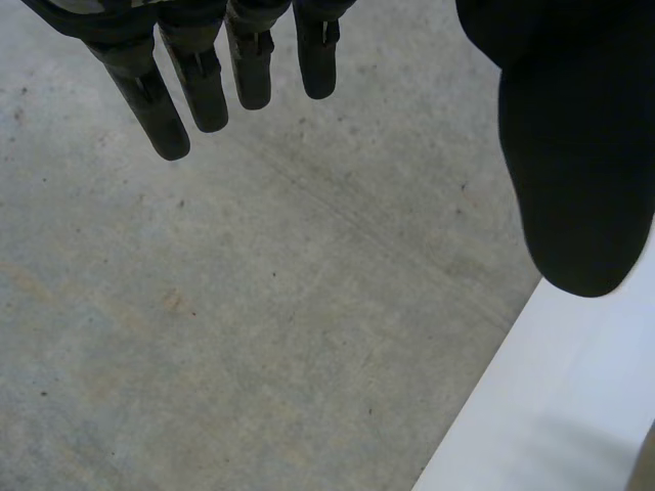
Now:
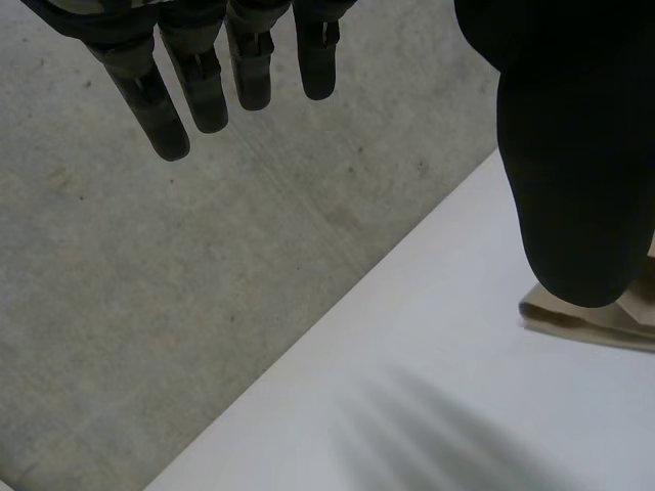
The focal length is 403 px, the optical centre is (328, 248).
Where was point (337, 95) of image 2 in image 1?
[420, 138]
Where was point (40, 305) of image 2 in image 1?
[174, 433]
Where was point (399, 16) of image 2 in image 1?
[463, 40]
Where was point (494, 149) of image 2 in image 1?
hidden
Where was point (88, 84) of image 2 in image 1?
[181, 203]
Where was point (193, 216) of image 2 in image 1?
[303, 305]
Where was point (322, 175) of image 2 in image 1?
[429, 226]
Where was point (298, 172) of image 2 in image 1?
[401, 230]
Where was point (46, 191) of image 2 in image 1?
[162, 315]
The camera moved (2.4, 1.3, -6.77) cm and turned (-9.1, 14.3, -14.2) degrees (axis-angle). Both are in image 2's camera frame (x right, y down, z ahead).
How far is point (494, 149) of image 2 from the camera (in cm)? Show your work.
In image 1: hidden, so can't triangulate
Depth ≈ 76.9 cm
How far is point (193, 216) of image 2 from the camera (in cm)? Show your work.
In image 1: (303, 305)
Lens distortion: small
Without the rotation = (303, 305) rotated by (9.1, -14.3, 14.2) degrees = (194, 221)
Parallax in y = 221 - 216 = 5 px, too small to triangulate
Depth ≈ 60.8 cm
